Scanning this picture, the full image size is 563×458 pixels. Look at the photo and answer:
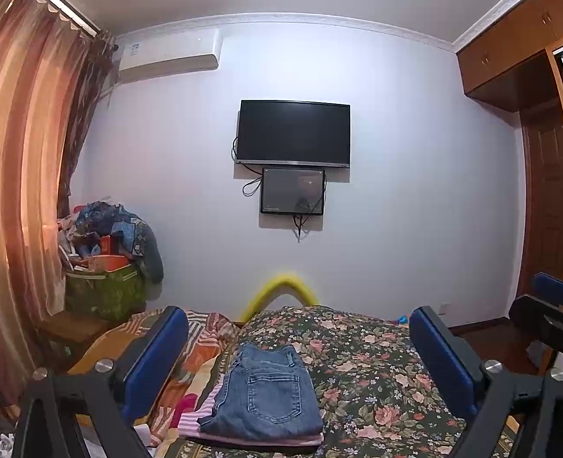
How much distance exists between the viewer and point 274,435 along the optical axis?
1.275 ft

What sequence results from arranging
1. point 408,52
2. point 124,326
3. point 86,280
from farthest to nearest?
point 408,52
point 86,280
point 124,326

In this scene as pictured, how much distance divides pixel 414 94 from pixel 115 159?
2.373m

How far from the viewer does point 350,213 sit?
5.831 ft

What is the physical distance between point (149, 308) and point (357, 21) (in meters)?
2.803

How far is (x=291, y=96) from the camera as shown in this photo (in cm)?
172.0

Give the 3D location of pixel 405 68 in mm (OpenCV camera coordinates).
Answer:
(967, -1293, 1690)

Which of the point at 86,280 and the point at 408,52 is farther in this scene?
the point at 408,52

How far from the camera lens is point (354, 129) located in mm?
1734

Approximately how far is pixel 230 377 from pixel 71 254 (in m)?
1.564

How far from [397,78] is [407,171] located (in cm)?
76.1

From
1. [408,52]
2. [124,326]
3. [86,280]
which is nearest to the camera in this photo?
[124,326]

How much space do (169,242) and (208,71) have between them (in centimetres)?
129.7

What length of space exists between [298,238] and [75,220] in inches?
63.21

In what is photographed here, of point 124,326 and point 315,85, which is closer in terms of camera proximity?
point 124,326

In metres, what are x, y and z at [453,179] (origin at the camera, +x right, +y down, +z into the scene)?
(1.333, -0.396, 1.749)

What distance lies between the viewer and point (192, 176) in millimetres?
1763

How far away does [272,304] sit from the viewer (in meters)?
1.801

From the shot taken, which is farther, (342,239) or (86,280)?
(342,239)

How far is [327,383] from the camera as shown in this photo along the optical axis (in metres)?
0.617

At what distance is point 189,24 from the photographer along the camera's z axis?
167.2cm

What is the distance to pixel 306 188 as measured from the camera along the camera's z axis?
1689mm

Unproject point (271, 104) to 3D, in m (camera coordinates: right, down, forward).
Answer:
(-0.073, -0.833, 1.656)
